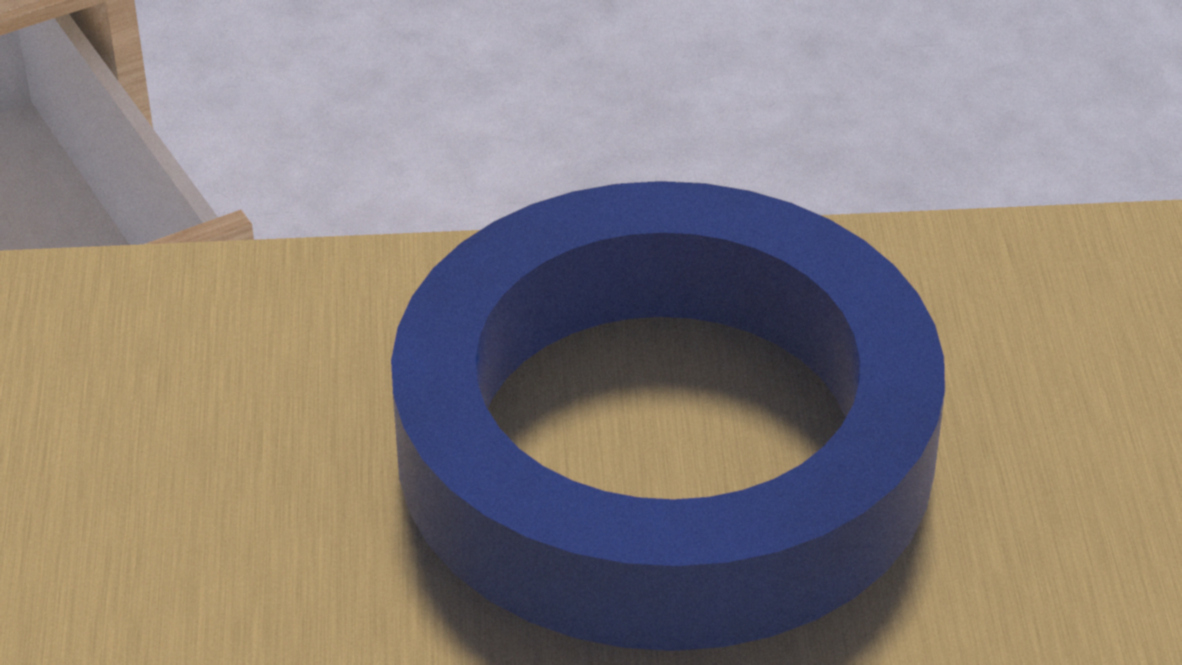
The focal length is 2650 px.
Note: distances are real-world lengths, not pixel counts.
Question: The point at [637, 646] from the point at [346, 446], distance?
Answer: Approximately 0.08m.

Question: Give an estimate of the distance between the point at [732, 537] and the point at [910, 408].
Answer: Approximately 0.05m.

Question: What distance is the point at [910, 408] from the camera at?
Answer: Approximately 0.51m.

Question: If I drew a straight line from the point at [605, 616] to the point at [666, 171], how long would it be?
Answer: Approximately 1.48m.

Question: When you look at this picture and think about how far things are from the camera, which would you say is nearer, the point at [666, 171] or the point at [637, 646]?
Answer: The point at [637, 646].

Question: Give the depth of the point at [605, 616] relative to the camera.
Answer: Approximately 0.50m.

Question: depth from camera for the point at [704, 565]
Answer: Approximately 0.48m.

